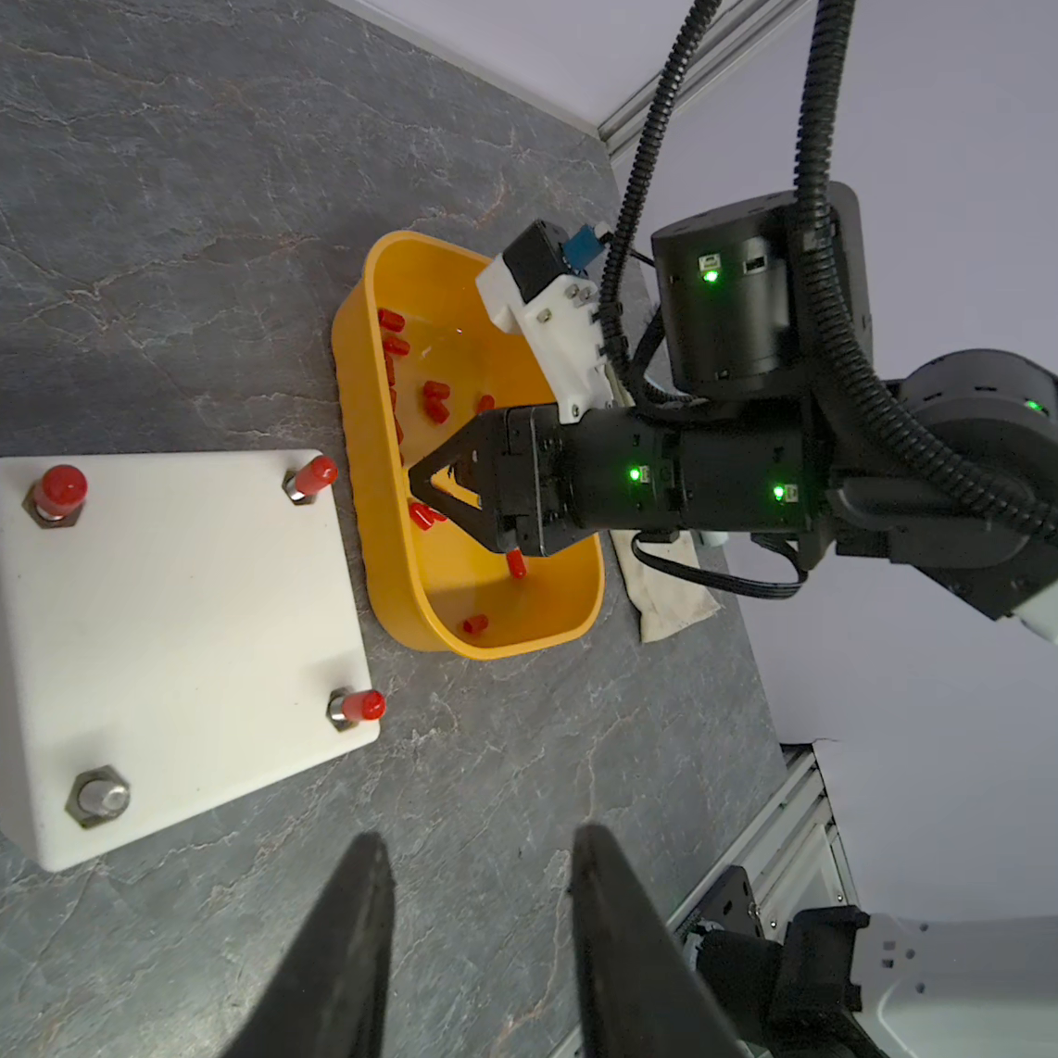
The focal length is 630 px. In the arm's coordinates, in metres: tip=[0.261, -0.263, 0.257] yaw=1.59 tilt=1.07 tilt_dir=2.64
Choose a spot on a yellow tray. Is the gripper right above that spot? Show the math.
Yellow tray: at (490, 356)
Going straight down, the gripper lands at: (177, 833)
Gap right in the image ≈ 0.208 m
Gap up in the image ≈ 0.300 m
Image right, in the arm's axes = (cos(yaw), sin(yaw)) = (cos(1.59), sin(1.59)) = (-0.019, 1.000)
Image up, in the arm's axes = (-sin(yaw), cos(yaw)) = (-1.000, -0.019)
Move = gap right × image right + gap up × image up = 0.208 × (-0.019, 1.000) + 0.300 × (-1.000, -0.019) = (-0.304, 0.202) m
Target = tip + move = (0.261, -0.263) + (-0.304, 0.202) = (-0.043, -0.061) m
Distance to move = √((-0.304)² + 0.202²) = 0.365 m
Lined up (within 0.02 m)? 0.365 ≥ 0.02, so no
